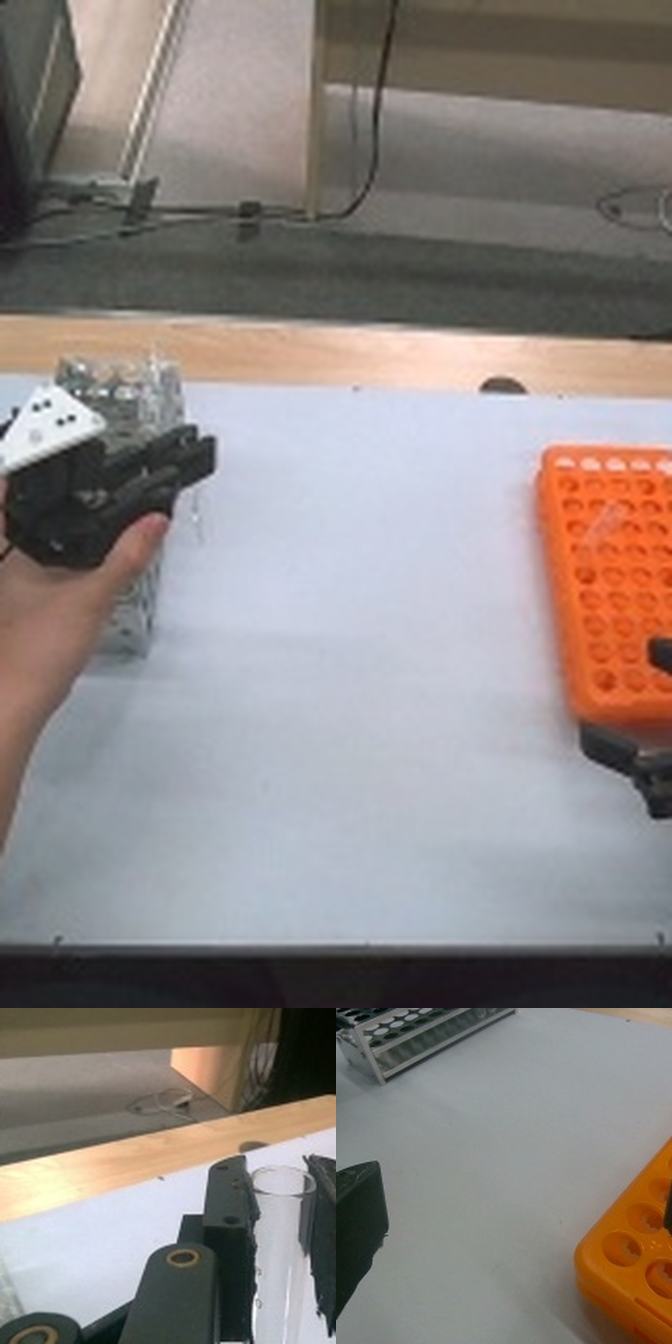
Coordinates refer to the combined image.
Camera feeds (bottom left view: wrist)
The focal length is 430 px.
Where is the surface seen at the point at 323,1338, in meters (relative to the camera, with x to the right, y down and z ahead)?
(0.104, 0.110, 0.272)

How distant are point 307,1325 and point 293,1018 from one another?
1.330 metres

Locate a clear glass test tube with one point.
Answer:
[275, 1254]

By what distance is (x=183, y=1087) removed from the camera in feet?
7.257

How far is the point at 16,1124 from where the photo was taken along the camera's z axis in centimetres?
177.1

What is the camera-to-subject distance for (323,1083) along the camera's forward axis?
1.480 meters

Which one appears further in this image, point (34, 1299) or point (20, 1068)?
point (20, 1068)

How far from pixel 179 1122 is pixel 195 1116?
0.101m

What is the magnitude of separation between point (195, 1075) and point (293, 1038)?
2.793 ft

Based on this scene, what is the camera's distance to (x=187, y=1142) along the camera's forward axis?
1.651ft

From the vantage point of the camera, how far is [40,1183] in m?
0.416

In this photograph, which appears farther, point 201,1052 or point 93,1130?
point 201,1052

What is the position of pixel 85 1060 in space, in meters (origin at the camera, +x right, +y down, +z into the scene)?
(-0.429, -0.620, 2.378)

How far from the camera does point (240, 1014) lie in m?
1.810

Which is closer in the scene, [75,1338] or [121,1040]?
[75,1338]

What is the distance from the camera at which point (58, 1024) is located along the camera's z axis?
4.891ft

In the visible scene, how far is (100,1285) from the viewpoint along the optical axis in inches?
11.70

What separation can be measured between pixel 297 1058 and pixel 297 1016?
139 millimetres
